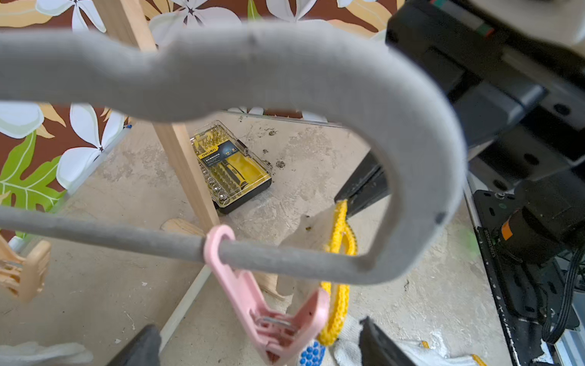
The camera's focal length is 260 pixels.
Input: Which is the far one, the spot at (530, 60) or the spot at (89, 11)?
Output: the spot at (89, 11)
Input: Which is the far one, the spot at (364, 167) or the spot at (519, 346)?
Output: the spot at (519, 346)
Input: Which is the far one, the spot at (301, 212) or the spot at (92, 129)?
Output: the spot at (92, 129)
Input: Measure the straight-line distance from the spot at (89, 11) to the spot at (301, 212). [cm]
Output: roughly 56.1 centimetres
Input: Next, the distance between the spot at (519, 346) and the spot at (530, 60). [cm]
Output: roughly 36.5 centimetres
